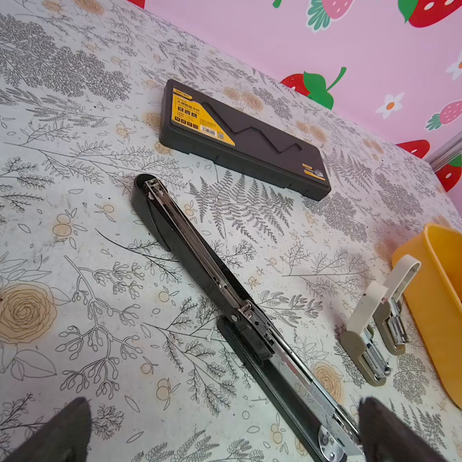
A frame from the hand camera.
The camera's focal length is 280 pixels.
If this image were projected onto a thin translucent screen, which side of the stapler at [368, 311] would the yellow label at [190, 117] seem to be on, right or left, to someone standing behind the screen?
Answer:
Right
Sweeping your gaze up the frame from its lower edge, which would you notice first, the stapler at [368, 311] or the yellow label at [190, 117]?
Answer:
The stapler
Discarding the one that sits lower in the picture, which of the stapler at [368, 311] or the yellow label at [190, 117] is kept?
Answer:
The yellow label
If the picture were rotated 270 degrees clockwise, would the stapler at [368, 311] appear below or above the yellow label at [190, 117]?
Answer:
Above
